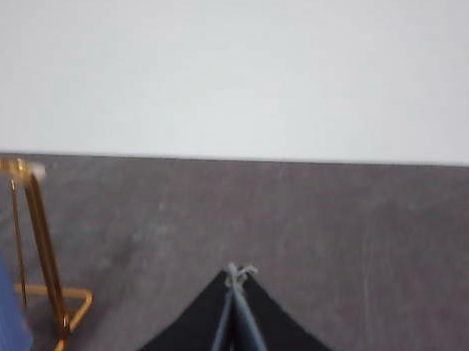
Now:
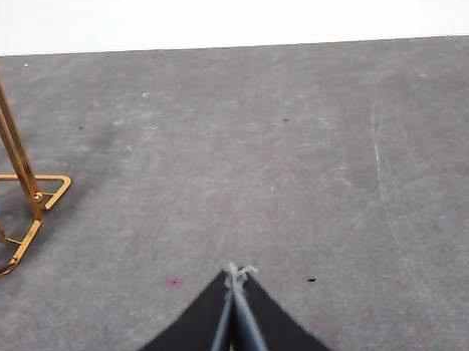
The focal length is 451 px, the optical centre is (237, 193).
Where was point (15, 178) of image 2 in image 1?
[45, 294]
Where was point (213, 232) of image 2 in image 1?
out of view
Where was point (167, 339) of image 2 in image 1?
on the gripper
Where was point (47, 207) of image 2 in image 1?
[71, 327]
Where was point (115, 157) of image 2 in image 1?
[133, 275]
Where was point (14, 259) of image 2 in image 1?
out of view
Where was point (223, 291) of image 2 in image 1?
on the gripper
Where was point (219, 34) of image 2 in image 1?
[231, 148]
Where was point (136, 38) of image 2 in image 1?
[156, 147]
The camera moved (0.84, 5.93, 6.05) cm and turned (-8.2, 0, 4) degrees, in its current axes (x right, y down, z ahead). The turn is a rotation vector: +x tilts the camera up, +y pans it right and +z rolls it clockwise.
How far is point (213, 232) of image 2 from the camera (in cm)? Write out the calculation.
In image 1: out of view, so can't triangulate
Estimated depth ≈ 33.3 cm
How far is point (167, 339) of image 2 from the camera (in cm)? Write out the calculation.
In image 1: it moves with the camera, so can't triangulate
Estimated depth ≈ 8.8 cm
